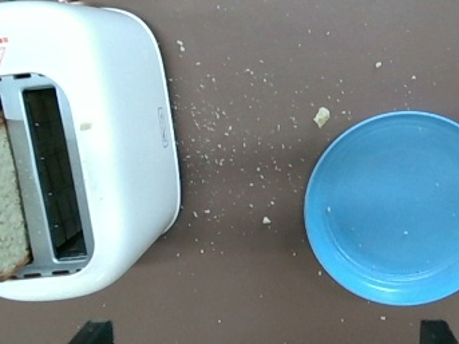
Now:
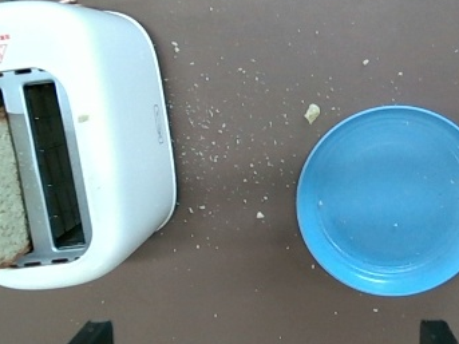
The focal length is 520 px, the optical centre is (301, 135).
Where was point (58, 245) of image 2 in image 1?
[58, 256]
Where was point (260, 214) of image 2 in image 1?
[266, 219]
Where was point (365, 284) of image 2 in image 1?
[373, 292]
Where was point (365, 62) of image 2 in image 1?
[378, 64]
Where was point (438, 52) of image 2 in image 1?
[453, 56]
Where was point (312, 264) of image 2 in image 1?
[319, 271]
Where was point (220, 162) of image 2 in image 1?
[225, 166]
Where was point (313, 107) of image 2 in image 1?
[323, 111]
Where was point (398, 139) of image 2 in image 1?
[410, 145]
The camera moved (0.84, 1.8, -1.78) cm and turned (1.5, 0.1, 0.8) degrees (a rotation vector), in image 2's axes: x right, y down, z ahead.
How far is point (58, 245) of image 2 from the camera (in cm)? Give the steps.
In image 1: (58, 256)
Lens distortion: small
Without the rotation = (58, 256) rotated by (-1.5, -0.1, -0.8) degrees = (57, 274)
Shift in y = 274 − 245 = 29 px
Pixels from centre = 274 − 135 = 139 px
Depth = (focal length × move down − pixels from centre × move ahead) ÷ shift = (520 × 1.8 − 139 × (-1.78)) ÷ 29 = (936 − (-247.42)) ÷ 29 = 1183.42 ÷ 29 = 40.8 cm
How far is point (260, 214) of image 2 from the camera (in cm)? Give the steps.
In image 1: (266, 219)
Lens distortion: small
Without the rotation = (266, 219) rotated by (-1.5, -0.1, -0.8) degrees = (266, 234)
Shift in y = 234 − 214 = 20 px
Pixels from centre = 234 − 135 = 99 px
Depth = (focal length × move down − pixels from centre × move ahead) ÷ shift = (520 × 1.8 − 99 × (-1.78)) ÷ 20 = (936 − (-176.22)) ÷ 20 = 1112.22 ÷ 20 = 55.6 cm
